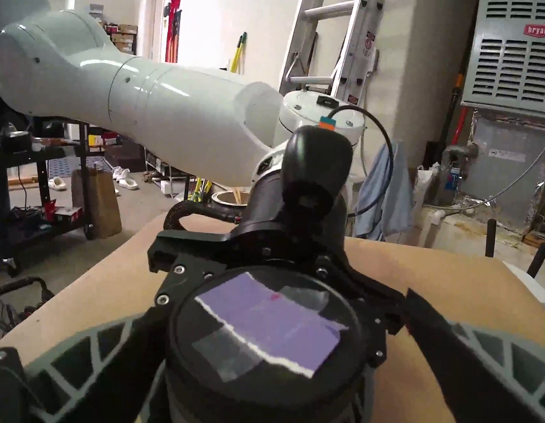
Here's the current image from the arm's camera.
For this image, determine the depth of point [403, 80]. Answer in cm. Roughly 133.0 cm from the viewpoint.
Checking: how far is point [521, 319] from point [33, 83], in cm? Around 53.3 cm.
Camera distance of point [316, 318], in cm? Roughly 10.8 cm from the viewpoint.
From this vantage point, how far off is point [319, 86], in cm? It's 171.6 cm away.
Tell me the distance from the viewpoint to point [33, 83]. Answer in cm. 29.2 cm, roughly.
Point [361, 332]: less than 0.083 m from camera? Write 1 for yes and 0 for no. 0
